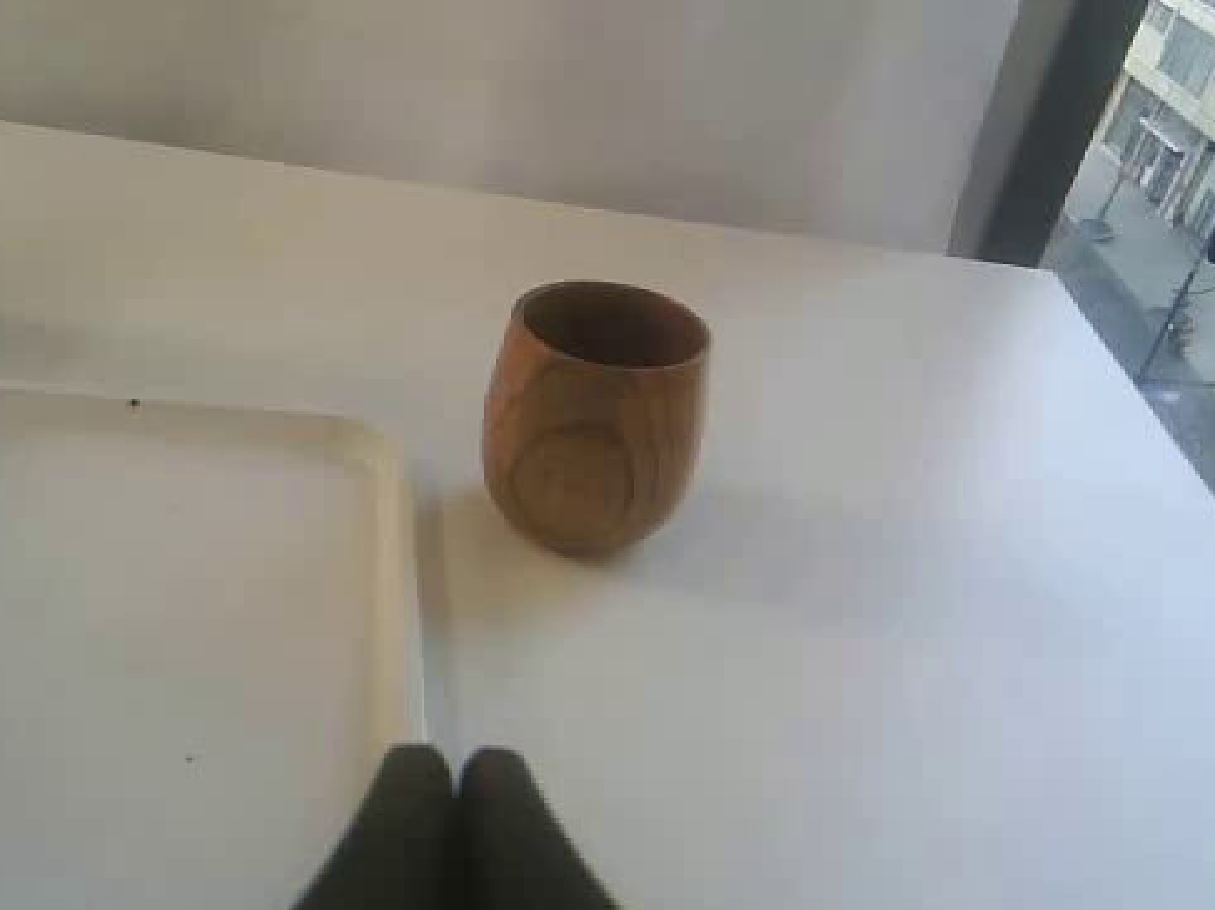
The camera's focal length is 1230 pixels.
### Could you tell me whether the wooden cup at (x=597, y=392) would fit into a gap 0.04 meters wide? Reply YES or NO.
NO

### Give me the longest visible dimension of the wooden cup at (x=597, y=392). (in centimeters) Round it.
roughly 10 centimeters

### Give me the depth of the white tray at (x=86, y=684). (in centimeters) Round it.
roughly 36 centimeters

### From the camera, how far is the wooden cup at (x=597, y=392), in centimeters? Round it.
roughly 39 centimeters

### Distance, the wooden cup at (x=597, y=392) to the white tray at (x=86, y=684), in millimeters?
roughly 180 millimeters

